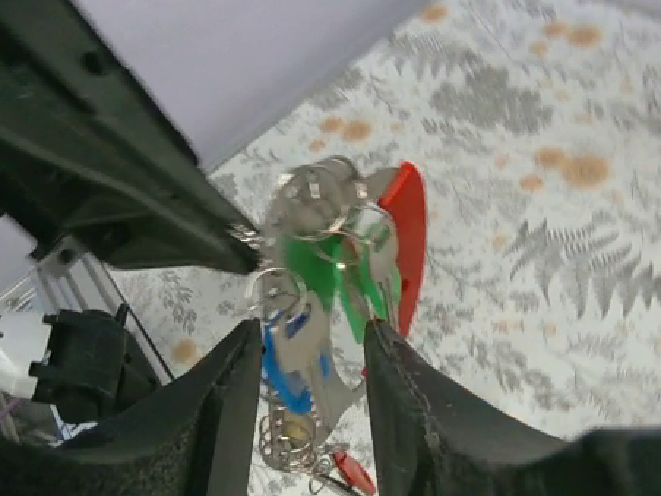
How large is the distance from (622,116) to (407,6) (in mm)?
422

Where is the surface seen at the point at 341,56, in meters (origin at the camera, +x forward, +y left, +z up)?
(0.891, -0.016, 0.296)

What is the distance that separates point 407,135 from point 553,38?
0.746 feet

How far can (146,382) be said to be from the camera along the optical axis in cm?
57.7

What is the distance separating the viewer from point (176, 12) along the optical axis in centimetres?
70.4

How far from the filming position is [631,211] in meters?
0.560

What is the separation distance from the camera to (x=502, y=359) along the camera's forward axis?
1.684ft

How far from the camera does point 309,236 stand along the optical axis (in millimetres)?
177

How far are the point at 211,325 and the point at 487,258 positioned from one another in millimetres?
303

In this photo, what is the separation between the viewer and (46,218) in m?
0.215

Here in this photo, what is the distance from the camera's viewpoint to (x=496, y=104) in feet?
2.280

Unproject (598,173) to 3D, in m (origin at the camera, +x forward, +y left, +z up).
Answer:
(0.595, -0.276, 0.077)

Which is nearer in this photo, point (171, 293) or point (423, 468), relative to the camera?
point (423, 468)

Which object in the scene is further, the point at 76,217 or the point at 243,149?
the point at 243,149

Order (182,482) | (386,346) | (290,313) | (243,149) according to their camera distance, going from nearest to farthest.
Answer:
(182,482) < (386,346) < (290,313) < (243,149)

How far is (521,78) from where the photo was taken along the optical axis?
0.707 meters

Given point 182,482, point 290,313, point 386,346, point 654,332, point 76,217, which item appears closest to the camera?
point 182,482

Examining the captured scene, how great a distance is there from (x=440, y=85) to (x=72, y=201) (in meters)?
0.621

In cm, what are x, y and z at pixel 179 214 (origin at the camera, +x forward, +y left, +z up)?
(17.2, 4.6, 1.0)

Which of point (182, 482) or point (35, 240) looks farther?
point (35, 240)

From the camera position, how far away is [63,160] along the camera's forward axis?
6.75 inches

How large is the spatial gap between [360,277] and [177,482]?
0.138 metres

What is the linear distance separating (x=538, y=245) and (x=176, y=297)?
404 millimetres
